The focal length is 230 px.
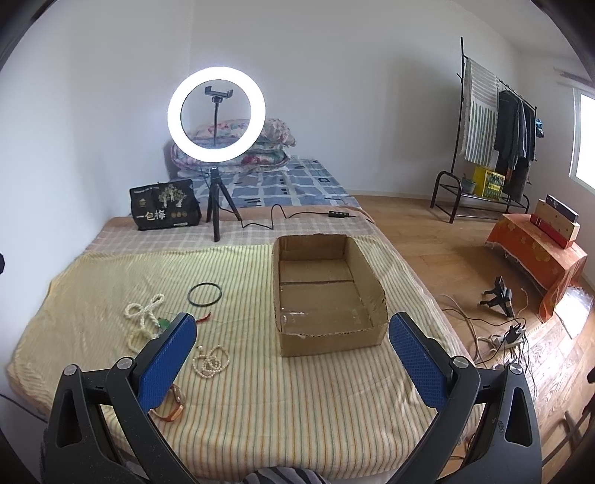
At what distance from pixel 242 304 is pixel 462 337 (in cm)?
83.2

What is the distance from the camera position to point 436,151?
68.13 inches

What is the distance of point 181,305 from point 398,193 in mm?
2077

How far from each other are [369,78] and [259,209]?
1545mm

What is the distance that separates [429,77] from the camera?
1339 millimetres

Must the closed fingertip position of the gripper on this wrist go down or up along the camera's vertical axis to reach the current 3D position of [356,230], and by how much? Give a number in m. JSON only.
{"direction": "up", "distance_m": 0.088}

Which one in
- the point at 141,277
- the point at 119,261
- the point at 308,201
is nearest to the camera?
the point at 141,277

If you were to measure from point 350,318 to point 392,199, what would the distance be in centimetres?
181.2

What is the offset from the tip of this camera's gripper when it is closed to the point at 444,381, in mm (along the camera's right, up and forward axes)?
(50, -9, -75)

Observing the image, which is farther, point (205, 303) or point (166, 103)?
point (166, 103)

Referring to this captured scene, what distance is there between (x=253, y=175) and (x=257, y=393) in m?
1.150

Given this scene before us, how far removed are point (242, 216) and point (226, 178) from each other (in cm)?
57.0

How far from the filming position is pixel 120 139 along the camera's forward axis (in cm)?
68.1

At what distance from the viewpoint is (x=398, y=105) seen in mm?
1510

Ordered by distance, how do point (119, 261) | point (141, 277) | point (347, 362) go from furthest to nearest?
point (119, 261), point (141, 277), point (347, 362)

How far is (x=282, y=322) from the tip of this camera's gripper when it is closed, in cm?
25.3

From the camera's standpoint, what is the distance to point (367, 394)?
26.0cm

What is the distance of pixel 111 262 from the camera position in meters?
0.481

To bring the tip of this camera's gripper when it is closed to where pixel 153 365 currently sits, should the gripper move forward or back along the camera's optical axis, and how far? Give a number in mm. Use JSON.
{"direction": "back", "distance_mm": 65}

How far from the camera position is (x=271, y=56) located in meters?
1.267

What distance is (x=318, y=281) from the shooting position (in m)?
0.455

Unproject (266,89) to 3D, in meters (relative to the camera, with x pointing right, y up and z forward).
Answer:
(-0.197, 1.185, 1.416)

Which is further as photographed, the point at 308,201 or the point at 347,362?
the point at 308,201

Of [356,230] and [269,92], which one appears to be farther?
[269,92]

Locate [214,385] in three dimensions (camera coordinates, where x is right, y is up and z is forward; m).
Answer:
(-0.110, -0.194, 0.269)

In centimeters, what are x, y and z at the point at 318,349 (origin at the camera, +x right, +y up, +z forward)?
(3.6, -14.5, 30.4)

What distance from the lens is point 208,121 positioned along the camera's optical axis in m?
1.460
